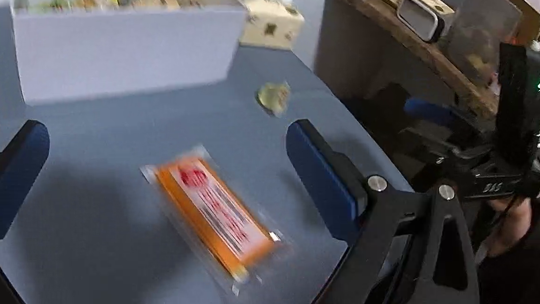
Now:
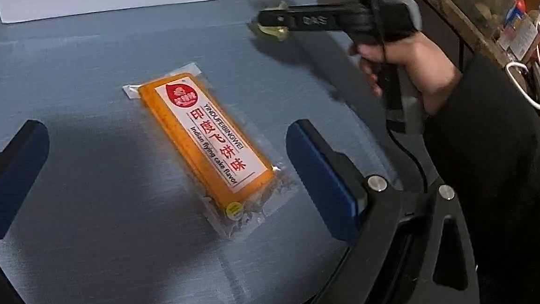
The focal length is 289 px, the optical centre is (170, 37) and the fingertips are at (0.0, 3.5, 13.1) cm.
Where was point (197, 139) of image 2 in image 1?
[207, 216]
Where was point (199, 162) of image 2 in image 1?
[209, 235]
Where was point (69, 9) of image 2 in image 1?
[88, 91]
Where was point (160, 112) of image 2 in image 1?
[175, 193]
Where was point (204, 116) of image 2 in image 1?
[212, 196]
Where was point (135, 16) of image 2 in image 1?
[148, 99]
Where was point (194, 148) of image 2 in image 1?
[204, 224]
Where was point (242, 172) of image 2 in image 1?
[246, 243]
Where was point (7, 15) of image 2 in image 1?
[30, 97]
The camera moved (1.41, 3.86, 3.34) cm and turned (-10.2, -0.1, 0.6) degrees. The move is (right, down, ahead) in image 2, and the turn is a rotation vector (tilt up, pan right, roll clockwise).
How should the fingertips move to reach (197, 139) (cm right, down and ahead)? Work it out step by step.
In image 1: (207, 216)
Lens distortion: too large to triangulate
Estimated depth ~ 20.8 cm
Right of the camera ~ 2.1 cm
Down from the camera ~ 7.7 cm
From the fingertips = (right, down, depth) - fingertips = (2.1, 7.7, 20.8) - (0.0, 3.5, 13.1) = (2.1, 4.2, 7.7) cm
Is that point where the fingertips would close? no
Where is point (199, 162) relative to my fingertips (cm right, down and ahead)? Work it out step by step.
In image 1: (209, 235)
Lens distortion: too large to triangulate
Estimated depth ~ 19.3 cm
Right of the camera ~ 2.1 cm
Down from the camera ~ 9.0 cm
From the fingertips = (right, down, depth) - fingertips = (2.1, 9.0, 19.3) - (0.0, 3.5, 13.1) = (2.1, 5.5, 6.2) cm
Is that point where the fingertips would close? no
